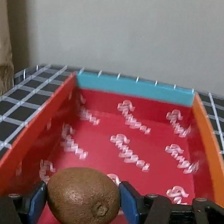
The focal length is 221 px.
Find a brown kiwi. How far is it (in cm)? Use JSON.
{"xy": [83, 200], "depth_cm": 12.2}
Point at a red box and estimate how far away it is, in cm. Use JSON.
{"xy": [213, 152], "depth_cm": 17.3}
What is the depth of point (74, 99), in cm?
29.8
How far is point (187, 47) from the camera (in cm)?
39.7
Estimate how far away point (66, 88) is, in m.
0.265
